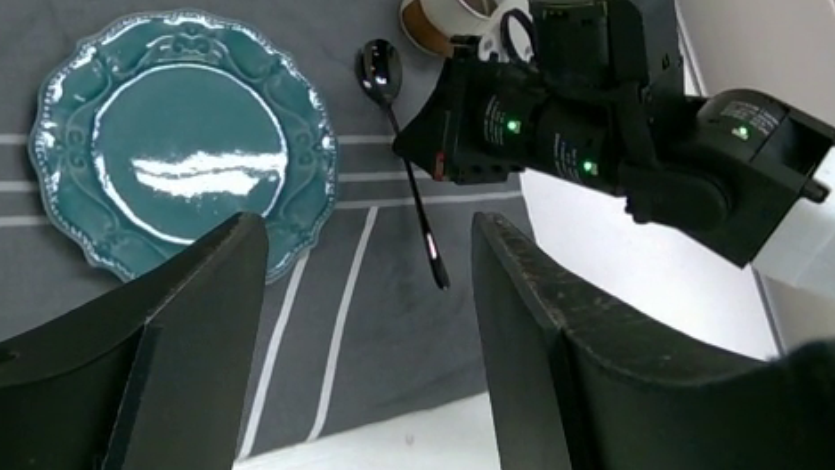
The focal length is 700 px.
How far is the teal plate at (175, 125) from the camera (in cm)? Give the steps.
Physical size ≈ 20.5 cm
Opposite edges: (29, 143), (335, 147)
Apparent size = √((335 - 29)² + (147 - 143)²) = 306 px
Distance = focal length · physical size / apparent size = 700 · 20.5 / 306 = 46.9 cm
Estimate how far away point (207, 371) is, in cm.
10.6
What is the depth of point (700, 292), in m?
0.710
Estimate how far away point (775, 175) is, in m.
0.324
